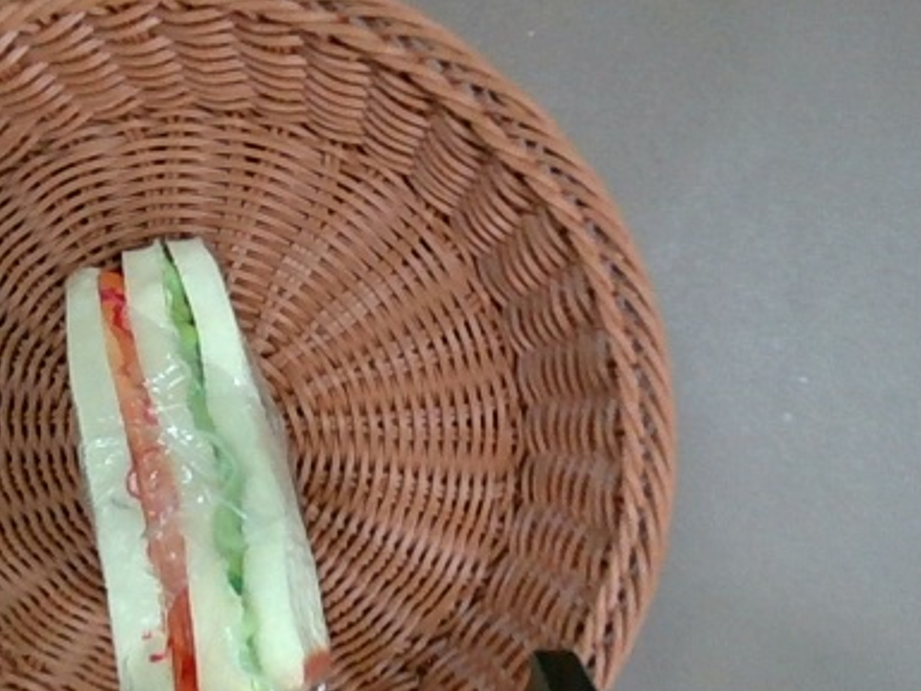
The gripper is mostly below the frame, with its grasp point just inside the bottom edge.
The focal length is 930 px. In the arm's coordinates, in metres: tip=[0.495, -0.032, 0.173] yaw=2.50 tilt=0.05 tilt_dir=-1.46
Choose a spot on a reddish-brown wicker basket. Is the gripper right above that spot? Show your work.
Reddish-brown wicker basket: pixel (498, 288)
Spot straight below the gripper: (295, 541)
Error right in the image ~ 0.062 m
Error up in the image ~ 0.061 m
Image right, in the arm's axes = (cos(yaw), sin(yaw)) = (cos(2.50), sin(2.50)) = (-0.801, 0.598)
Image up, in the arm's axes = (-sin(yaw), cos(yaw)) = (-0.598, -0.801)
Move = error right * image right + error up * image up = 0.062 * (-0.801, 0.598) + 0.061 * (-0.598, -0.801) = (-0.086, -0.012) m
Target = tip + move = (0.495, -0.032) + (-0.086, -0.012) = (0.409, -0.044) m
Length of the move = sqrt((-0.086)**2 + (-0.012)**2) = 0.087 m
Lined up (within 0.02 m)? 0.087 >= 0.02, so no
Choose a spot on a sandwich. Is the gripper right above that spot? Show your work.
Sandwich: pixel (192, 517)
Spot straight below the gripper: (295, 541)
Error right in the image ~ -0.025 m
Error up in the image ~ 0.007 m
Image right, in the arm's axes = (cos(yaw), sin(yaw)) = (cos(2.50), sin(2.50)) = (-0.801, 0.598)
Image up, in the arm's axes = (-sin(yaw), cos(yaw)) = (-0.598, -0.801)
Move = error right * image right + error up * image up = -0.025 * (-0.801, 0.598) + 0.007 * (-0.598, -0.801) = (0.016, -0.021) m
Target = tip + move = (0.495, -0.032) + (0.016, -0.021) = (0.511, -0.053) m
Length of the move = sqrt(0.016**2 + (-0.021)**2) = 0.026 m
Lined up (within 0.02 m)? 0.026 >= 0.02, so no
